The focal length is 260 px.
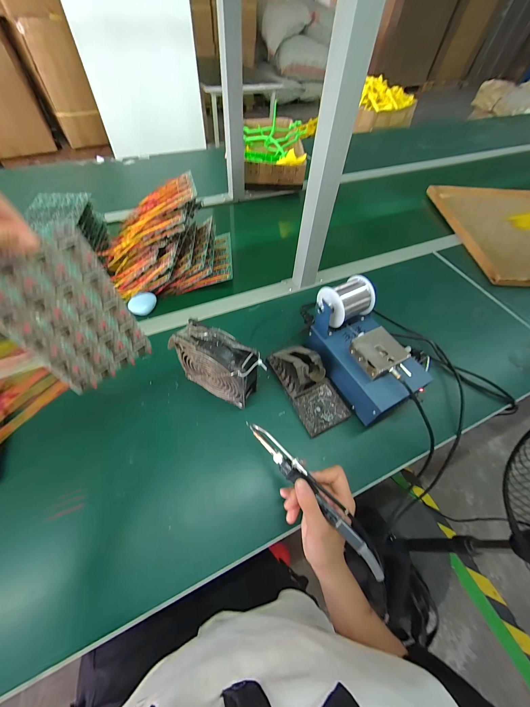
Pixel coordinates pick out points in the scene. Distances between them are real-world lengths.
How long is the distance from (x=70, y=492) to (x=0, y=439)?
126 mm

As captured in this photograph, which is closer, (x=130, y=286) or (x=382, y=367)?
(x=382, y=367)

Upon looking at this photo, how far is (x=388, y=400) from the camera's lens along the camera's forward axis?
1.252 ft

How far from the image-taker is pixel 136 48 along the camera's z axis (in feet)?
5.384

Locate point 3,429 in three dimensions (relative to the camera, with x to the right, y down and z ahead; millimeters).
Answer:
(-283, 83, 283)

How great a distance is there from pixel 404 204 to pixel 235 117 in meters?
0.608

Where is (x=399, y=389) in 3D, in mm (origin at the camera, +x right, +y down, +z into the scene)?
(199, 54, 387)

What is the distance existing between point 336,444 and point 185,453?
0.239 meters

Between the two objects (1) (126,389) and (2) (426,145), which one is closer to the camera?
(1) (126,389)

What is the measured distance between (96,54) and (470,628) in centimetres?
339.0

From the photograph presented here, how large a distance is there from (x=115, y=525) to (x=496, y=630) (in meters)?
1.273

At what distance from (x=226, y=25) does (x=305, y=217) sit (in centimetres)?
46.5

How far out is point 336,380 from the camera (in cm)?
44.9

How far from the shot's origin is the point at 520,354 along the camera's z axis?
548 millimetres

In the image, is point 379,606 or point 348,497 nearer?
point 348,497

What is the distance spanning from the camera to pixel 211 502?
1.268ft

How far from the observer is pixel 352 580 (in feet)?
1.013

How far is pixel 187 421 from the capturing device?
421mm

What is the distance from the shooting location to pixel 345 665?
8.87 inches

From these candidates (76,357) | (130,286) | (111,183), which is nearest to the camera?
(76,357)

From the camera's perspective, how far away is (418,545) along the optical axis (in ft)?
2.743

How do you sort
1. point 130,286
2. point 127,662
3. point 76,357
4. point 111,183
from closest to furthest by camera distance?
point 76,357 → point 127,662 → point 130,286 → point 111,183

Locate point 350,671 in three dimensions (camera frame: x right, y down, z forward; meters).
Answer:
(0.072, 0.267, 0.219)
